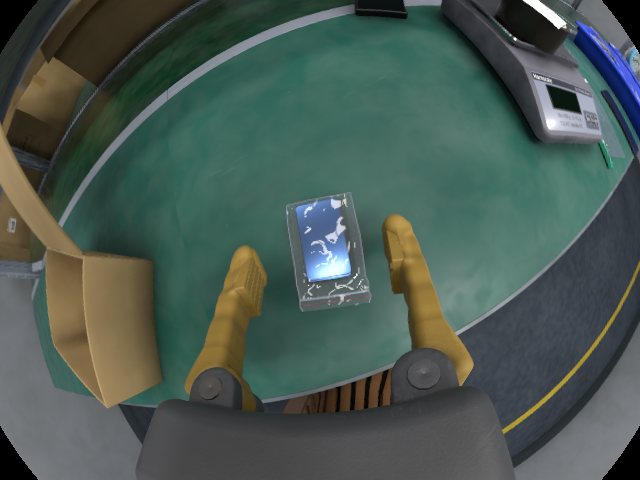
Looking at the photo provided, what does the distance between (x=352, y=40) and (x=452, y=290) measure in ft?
0.962

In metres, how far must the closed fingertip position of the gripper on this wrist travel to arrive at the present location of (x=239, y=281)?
0.052

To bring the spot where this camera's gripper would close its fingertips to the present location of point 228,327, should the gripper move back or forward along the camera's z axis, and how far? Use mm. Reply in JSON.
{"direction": "back", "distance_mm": 52}

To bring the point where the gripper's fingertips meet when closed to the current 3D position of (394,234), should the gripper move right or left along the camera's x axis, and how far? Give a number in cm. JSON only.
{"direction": "right", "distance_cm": 3.8}

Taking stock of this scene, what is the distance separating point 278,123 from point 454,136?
16.6cm

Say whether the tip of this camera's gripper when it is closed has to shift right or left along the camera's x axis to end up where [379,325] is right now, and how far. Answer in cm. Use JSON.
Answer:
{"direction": "right", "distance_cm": 4.6}

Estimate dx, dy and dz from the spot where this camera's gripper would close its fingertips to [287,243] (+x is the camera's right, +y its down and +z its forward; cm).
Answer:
(-2.6, -0.4, 4.1)

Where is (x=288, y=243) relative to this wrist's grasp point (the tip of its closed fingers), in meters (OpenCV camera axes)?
(-0.025, -0.004, 0.041)

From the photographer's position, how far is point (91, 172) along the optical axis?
254 mm

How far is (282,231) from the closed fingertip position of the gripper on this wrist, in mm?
54

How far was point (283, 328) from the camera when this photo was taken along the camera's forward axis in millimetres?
170

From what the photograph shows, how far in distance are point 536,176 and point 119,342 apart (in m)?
0.449

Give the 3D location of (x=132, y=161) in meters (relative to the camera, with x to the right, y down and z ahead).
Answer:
(-0.269, -0.113, 0.227)

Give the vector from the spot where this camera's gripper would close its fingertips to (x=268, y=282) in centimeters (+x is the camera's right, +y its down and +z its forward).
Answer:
(-4.2, 2.7, 4.0)

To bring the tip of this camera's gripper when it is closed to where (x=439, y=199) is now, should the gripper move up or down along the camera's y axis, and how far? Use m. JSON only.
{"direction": "up", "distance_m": 0.040}

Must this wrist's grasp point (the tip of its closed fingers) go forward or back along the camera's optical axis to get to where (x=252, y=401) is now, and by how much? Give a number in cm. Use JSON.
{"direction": "back", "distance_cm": 7.4}

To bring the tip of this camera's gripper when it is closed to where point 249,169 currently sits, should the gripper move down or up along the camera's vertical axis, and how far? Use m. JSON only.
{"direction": "up", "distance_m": 0.072}

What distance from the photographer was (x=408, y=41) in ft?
0.598

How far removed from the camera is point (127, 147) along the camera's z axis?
0.235 meters

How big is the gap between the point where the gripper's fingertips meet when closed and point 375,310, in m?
0.068
